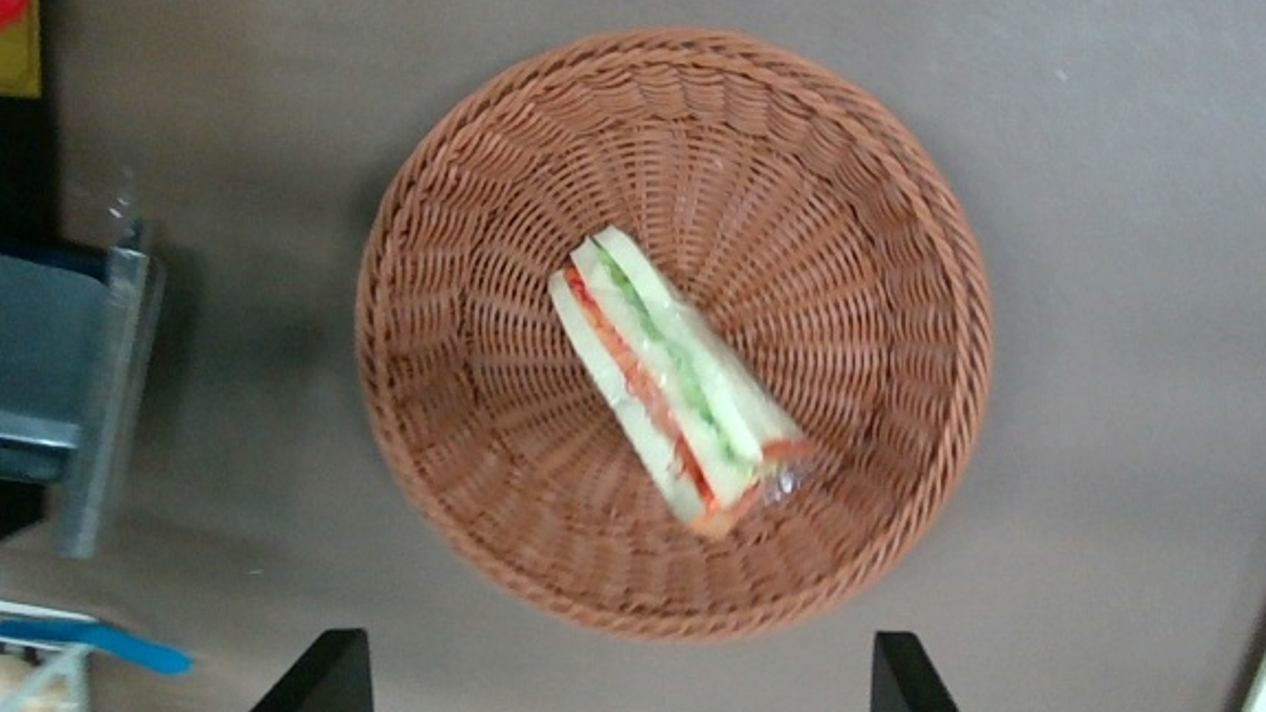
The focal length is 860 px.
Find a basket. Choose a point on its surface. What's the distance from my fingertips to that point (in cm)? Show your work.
Where the fingertips would meet: at (628, 642), depth ~ 16.3 cm
Basket: at (447, 227), depth ~ 40.3 cm
Forward = object depth - fingertip depth = 40.3 - 16.3 = 24.0 cm
Right of the fingertips ~ -10.4 cm
Down from the fingertips ~ -12.0 cm
Straight-line distance = sqrt(forward**2 + right**2 + down**2) = sqrt(24.0**2 + (-10.4)**2 + (-12.0)**2) = 28.8 cm
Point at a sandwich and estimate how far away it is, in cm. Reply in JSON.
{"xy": [675, 383], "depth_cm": 35.6}
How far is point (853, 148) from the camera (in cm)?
36.6
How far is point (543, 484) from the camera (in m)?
0.46
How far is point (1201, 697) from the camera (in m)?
0.49
